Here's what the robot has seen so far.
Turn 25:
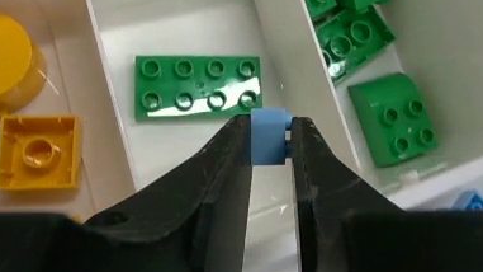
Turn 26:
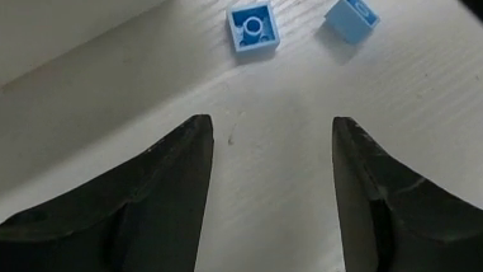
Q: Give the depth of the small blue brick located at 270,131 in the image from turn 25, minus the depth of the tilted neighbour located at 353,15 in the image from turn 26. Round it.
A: -3 cm
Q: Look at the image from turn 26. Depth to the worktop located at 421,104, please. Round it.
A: 19 cm
